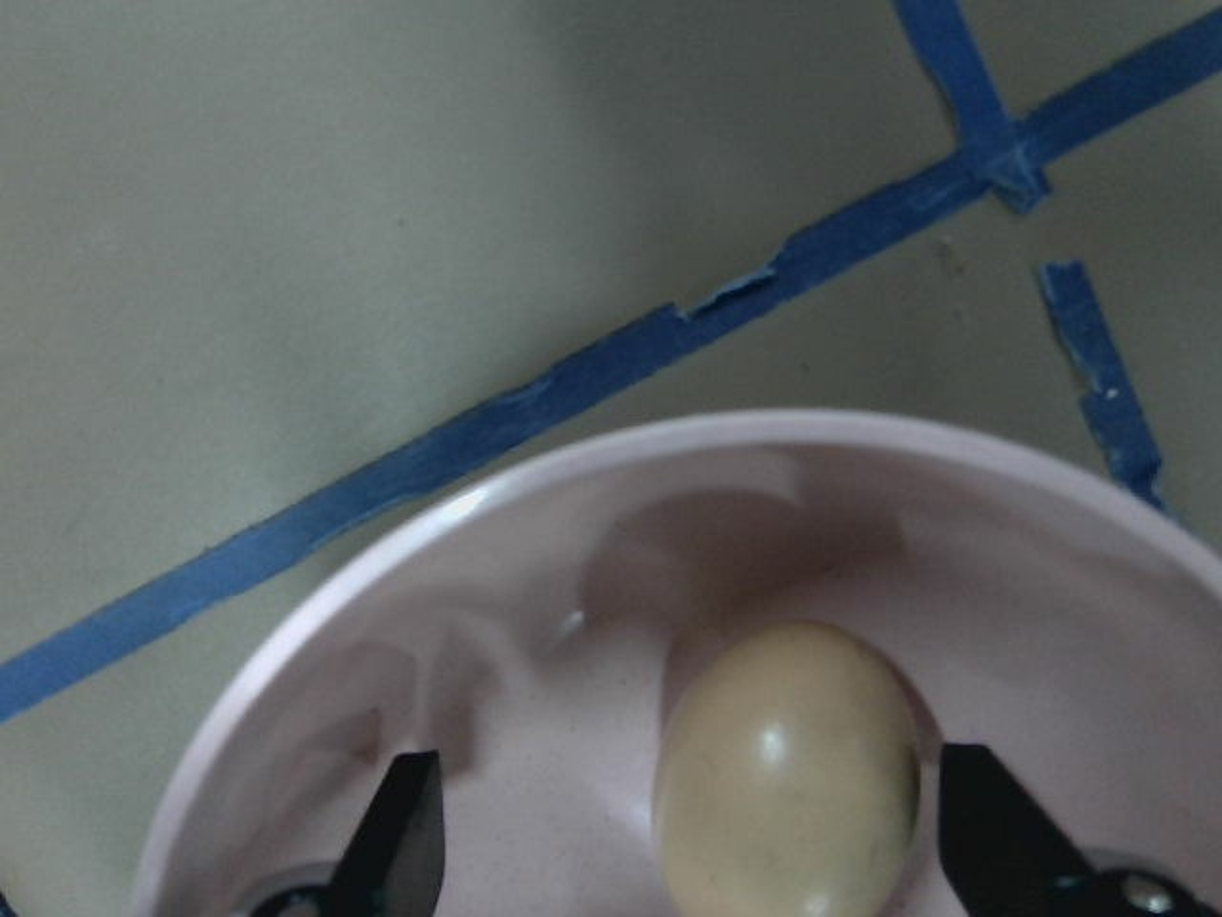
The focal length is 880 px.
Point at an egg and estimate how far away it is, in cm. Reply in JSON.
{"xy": [787, 782], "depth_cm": 13.6}
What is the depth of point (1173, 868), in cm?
15.4
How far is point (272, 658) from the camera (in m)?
0.164
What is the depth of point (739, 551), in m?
0.154
